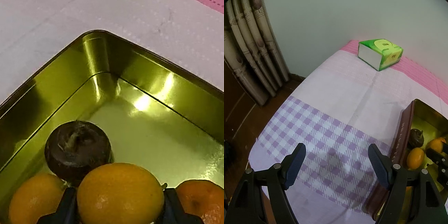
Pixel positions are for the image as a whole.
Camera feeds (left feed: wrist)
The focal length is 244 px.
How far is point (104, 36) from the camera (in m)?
0.148
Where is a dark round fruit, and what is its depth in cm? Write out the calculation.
Position in the image: (77, 151)
Edges: (50, 169), (103, 130)
Size in the image = √((103 − 50)² + (169 − 130)²) = 66 px
True size ≈ 4.0 cm
Depth = focal length × true size / size in the image = 244 × 4.0 / 66 = 14.8 cm
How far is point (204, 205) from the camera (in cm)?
11.4
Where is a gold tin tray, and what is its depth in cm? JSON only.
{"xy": [199, 86], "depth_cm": 12.9}
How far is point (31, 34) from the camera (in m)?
0.220
